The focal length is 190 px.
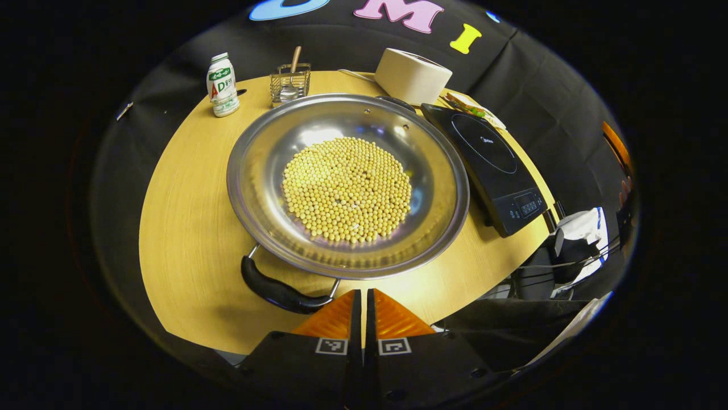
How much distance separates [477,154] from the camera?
0.275 m

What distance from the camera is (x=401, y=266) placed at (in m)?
0.141

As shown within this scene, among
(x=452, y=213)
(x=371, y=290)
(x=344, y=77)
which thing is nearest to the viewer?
(x=371, y=290)

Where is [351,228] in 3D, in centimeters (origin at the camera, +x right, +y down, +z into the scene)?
(-1.8, 2.3, 19.9)

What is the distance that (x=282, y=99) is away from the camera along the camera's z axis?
278 mm

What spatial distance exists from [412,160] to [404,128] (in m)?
0.058

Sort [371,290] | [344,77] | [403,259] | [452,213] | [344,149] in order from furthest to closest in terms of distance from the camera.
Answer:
[344,77] → [344,149] → [452,213] → [403,259] → [371,290]

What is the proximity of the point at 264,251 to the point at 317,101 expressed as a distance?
0.752ft

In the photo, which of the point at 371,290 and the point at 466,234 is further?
the point at 466,234

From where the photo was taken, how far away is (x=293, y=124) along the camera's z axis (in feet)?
0.679

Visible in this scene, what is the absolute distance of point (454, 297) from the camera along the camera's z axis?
201 millimetres

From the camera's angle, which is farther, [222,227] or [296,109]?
[296,109]

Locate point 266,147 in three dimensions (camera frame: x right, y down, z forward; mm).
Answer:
(-121, -83, 184)

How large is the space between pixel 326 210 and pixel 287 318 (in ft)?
0.480

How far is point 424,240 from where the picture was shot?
0.179m

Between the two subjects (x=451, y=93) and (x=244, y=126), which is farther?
(x=451, y=93)

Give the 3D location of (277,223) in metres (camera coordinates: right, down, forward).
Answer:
(-0.090, 0.016, 0.167)

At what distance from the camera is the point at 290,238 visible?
16.2cm

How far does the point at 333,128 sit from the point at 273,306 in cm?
27.2

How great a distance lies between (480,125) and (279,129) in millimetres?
434

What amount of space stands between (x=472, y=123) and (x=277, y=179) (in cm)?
42.7

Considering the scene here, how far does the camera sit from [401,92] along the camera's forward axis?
0.360 meters

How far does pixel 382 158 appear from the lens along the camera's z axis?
0.254 meters
